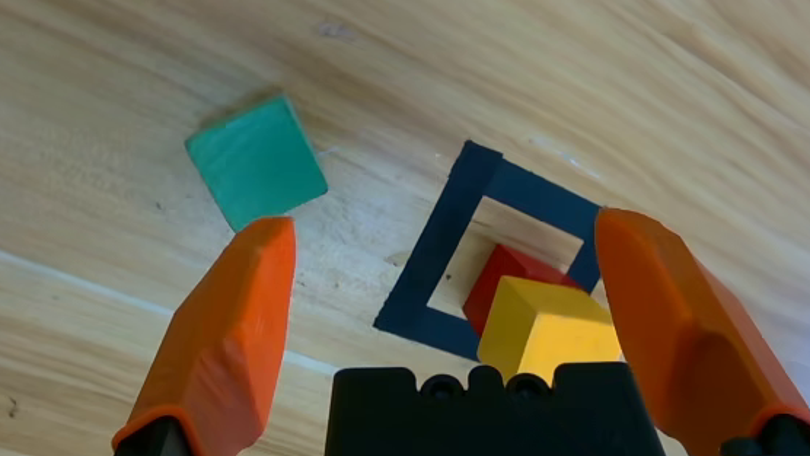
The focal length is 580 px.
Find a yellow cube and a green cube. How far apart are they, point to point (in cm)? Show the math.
Yellow cube: at (544, 325), depth: about 21.2 cm
Green cube: at (255, 160), depth: about 21.4 cm
Difference in the image plane: about 12.3 cm
Depth difference = 21.4 - 21.2 = 0.2 cm
Straight-line distance = sqrt(difference in the image plane^2 + depth difference^2) = sqrt(12.3^2 + 0.2^2) = 12.3 cm
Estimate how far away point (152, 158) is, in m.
0.245
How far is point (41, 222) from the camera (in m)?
0.242
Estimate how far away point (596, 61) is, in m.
0.275
